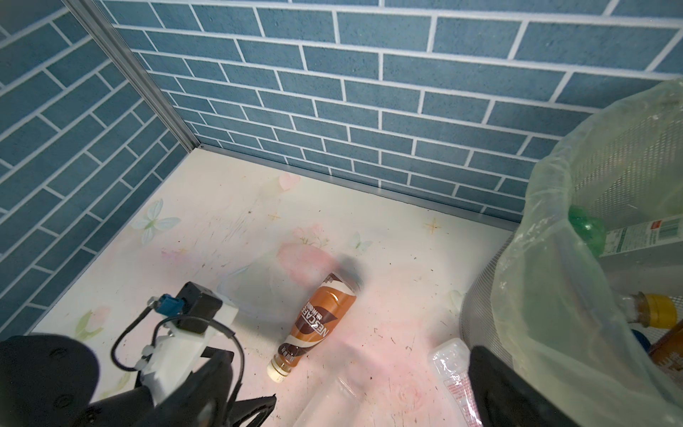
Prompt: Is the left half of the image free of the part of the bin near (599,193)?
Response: Yes

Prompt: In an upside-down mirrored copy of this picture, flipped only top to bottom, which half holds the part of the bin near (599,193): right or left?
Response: Right

